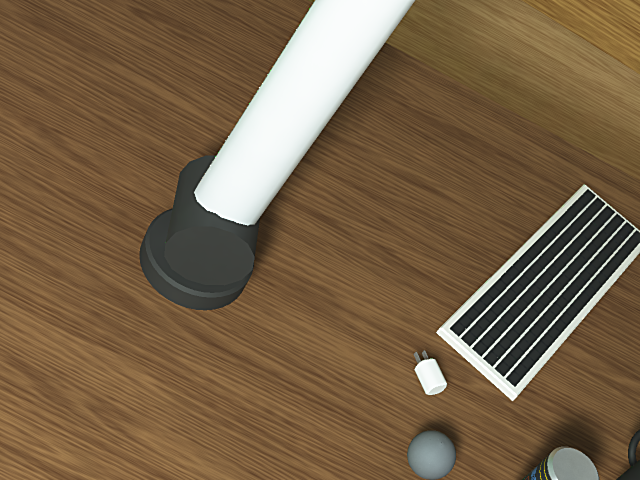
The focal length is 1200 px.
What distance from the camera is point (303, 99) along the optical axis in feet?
3.963

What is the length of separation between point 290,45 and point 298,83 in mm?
39

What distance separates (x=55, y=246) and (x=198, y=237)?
0.616ft

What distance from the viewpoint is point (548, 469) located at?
4.374 ft

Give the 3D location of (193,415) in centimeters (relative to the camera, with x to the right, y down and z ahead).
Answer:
(-14.1, 19.6, 134.7)

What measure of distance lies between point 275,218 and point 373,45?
1.509ft

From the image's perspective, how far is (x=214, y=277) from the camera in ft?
4.600

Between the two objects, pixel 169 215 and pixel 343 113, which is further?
pixel 343 113

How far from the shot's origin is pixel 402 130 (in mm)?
1780

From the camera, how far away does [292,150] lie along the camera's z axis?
4.157 feet

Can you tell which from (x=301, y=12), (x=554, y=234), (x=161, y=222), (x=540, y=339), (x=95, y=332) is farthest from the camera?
(x=301, y=12)

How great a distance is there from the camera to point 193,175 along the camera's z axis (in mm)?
1399

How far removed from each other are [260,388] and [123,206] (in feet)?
0.954

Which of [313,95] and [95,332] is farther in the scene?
[95,332]

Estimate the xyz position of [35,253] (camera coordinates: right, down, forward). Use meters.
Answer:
(-0.331, 0.016, 1.401)

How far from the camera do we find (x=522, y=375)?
1.545 meters

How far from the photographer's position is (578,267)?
171.3 cm

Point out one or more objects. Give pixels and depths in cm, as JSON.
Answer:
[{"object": "plug", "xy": [429, 375], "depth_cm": 147.8}]
